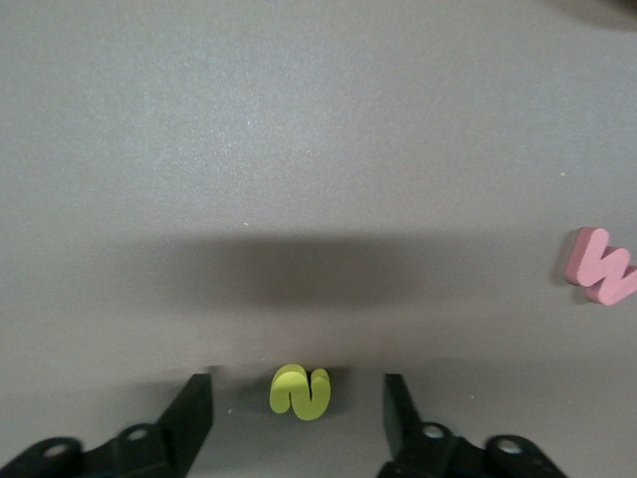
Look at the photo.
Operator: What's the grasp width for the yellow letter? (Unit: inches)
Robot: Roughly 0.9 inches.
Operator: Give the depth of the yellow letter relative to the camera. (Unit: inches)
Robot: Roughly 6.0 inches.
